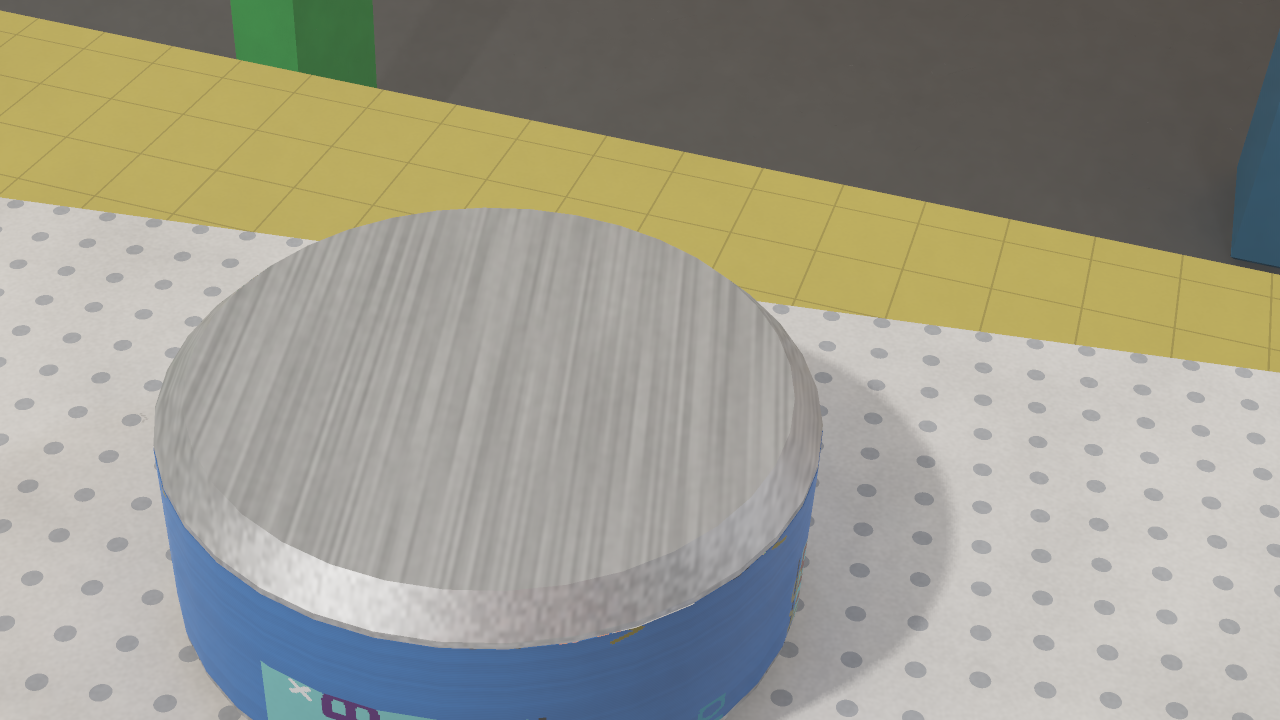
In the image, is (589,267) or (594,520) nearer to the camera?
(594,520)

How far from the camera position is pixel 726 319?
0.230 meters

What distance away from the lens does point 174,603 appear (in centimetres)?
23.2

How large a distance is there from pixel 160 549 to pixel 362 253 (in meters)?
0.050

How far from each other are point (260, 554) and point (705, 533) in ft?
0.166

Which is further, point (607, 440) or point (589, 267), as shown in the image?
point (589, 267)

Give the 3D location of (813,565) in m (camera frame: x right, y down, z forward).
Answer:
(0.025, 0.029, 0.243)

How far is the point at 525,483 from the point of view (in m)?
0.202

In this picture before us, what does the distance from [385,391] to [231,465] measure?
0.022 m

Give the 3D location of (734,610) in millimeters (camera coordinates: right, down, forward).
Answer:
(11, 30, 202)

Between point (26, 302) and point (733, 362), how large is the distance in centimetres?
12.9

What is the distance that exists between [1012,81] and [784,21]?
254 millimetres

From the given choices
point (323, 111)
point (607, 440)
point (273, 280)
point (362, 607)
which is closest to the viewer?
point (362, 607)

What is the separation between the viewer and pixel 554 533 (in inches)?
7.70

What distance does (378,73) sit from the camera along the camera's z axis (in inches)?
67.35

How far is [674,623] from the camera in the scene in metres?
0.195

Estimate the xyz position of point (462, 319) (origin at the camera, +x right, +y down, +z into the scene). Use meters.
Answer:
(-0.023, -0.005, 0.227)

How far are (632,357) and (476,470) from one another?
30 millimetres

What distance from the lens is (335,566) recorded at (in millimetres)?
190

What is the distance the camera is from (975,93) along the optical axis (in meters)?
1.740

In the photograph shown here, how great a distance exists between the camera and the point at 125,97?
34.0 cm

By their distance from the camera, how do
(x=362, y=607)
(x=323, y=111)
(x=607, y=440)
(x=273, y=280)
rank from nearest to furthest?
(x=362, y=607)
(x=607, y=440)
(x=273, y=280)
(x=323, y=111)
